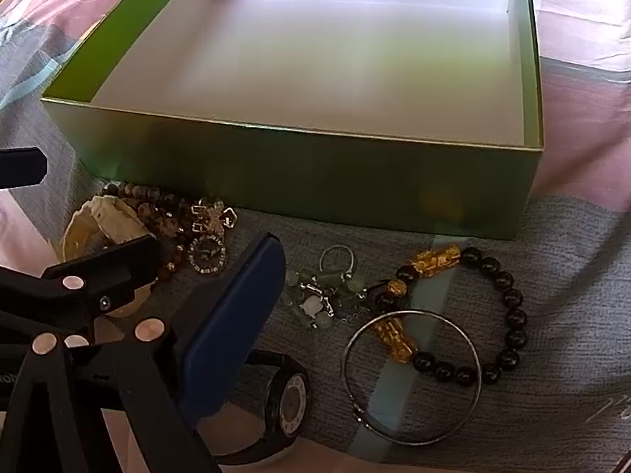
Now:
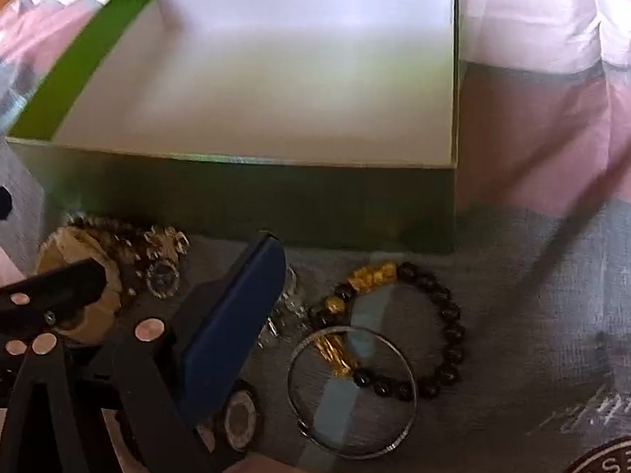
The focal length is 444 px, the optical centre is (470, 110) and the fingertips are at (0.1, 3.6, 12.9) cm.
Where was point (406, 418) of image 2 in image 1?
[465, 403]
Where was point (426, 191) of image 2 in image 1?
[498, 174]
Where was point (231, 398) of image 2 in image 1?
[287, 382]
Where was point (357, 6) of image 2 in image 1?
out of view
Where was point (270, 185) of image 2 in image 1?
[329, 160]
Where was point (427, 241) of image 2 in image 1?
[492, 225]
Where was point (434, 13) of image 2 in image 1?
[491, 3]
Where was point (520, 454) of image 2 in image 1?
[580, 440]
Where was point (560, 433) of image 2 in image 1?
[619, 419]
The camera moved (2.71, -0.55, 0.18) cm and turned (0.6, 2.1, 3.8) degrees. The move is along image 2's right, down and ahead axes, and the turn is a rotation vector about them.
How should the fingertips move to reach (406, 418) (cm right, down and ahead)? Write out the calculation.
In image 1: (465, 403)
Lens distortion: too large to triangulate
Depth ≈ 15.1 cm
Right of the camera ≈ -2.7 cm
Down from the camera ≈ 12.8 cm
From the fingertips = (right, down, depth) - fingertips = (-2.7, 12.8, 15.1) - (0.1, 3.6, 12.9) = (-2.8, 9.2, 2.2) cm
Is that point where the fingertips would close? no
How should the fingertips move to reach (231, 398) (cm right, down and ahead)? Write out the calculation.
In image 1: (287, 382)
Lens distortion: too large to triangulate
Depth ≈ 14.5 cm
Right of the camera ≈ -10.7 cm
Down from the camera ≈ 12.8 cm
From the fingertips = (right, down, depth) - fingertips = (-10.7, 12.8, 14.5) - (0.1, 3.6, 12.9) = (-10.8, 9.2, 1.6) cm
Is that point where the fingertips would close? no
